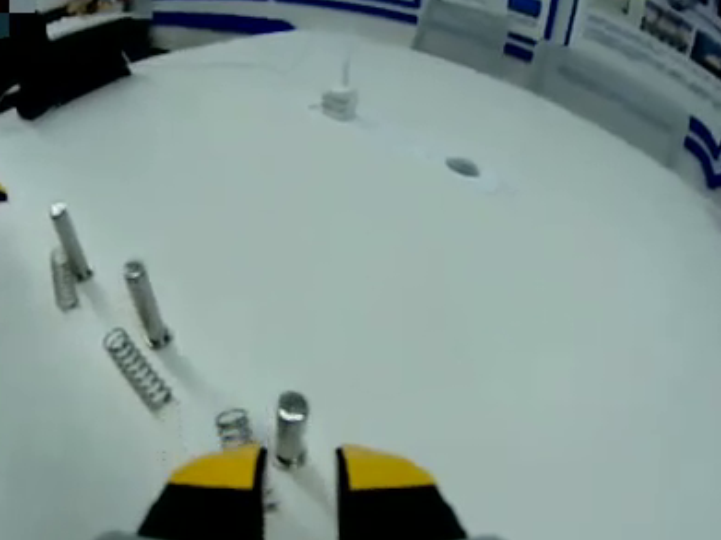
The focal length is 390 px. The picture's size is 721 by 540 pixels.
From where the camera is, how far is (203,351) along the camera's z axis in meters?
0.199

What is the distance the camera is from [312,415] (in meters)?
0.184

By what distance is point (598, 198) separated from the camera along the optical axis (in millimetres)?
434

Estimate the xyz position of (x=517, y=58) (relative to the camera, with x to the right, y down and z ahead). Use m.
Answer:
(0.849, -1.075, 1.685)

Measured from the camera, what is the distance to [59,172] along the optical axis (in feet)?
1.014

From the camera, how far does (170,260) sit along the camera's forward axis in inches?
9.59

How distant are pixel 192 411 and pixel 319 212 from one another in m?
0.186

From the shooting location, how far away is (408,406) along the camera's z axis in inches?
7.74

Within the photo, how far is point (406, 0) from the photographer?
184.3 centimetres

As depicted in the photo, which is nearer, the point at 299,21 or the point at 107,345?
the point at 107,345

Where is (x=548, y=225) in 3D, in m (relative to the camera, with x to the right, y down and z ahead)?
(0.189, -0.043, 0.355)

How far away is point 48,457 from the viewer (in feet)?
0.428

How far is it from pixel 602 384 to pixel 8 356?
0.387 metres

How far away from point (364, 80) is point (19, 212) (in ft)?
1.807

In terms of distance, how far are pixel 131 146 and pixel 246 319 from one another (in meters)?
0.279

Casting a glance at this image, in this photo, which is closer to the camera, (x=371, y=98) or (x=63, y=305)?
(x=63, y=305)

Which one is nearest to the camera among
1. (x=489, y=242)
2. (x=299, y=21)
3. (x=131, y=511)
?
(x=131, y=511)

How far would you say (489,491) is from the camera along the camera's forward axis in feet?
0.544

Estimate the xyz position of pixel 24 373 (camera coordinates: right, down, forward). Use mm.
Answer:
(-191, 62, 157)

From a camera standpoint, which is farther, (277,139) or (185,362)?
(277,139)

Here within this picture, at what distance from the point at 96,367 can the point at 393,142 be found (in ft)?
1.222

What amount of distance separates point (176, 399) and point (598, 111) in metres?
0.995

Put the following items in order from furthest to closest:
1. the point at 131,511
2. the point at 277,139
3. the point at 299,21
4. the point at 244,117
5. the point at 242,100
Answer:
the point at 299,21 > the point at 242,100 > the point at 244,117 > the point at 277,139 > the point at 131,511
